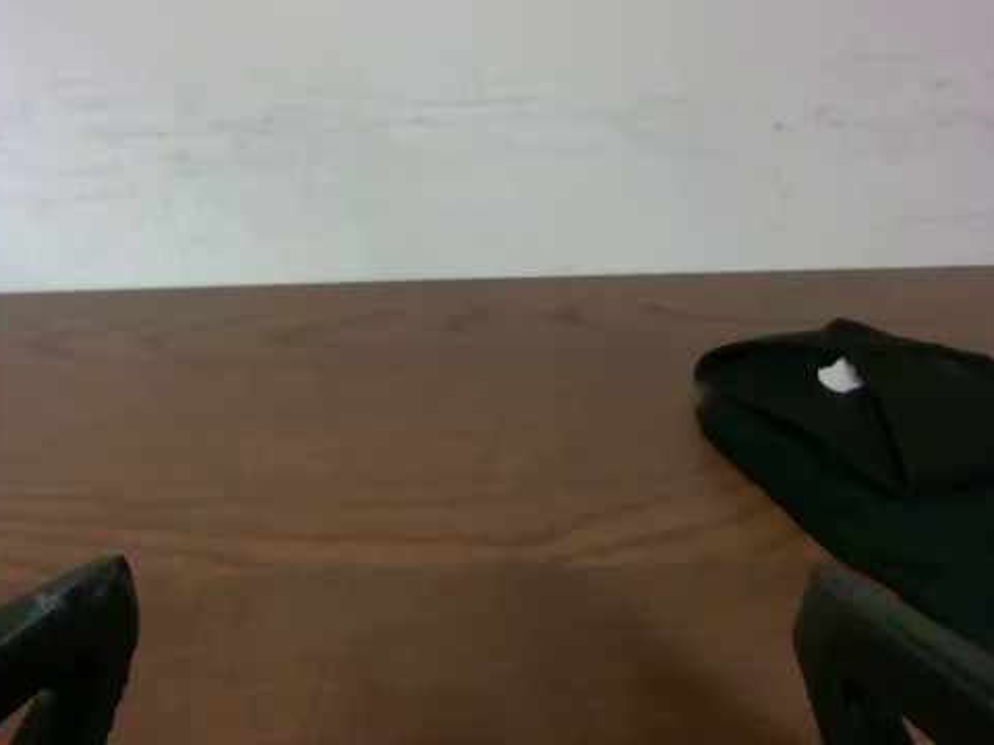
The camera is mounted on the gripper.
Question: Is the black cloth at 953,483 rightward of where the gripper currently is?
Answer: Yes.

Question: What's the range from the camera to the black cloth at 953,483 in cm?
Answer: 29.0cm.

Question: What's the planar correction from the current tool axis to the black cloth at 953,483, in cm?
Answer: Right by 21.1cm and down by 9.4cm.

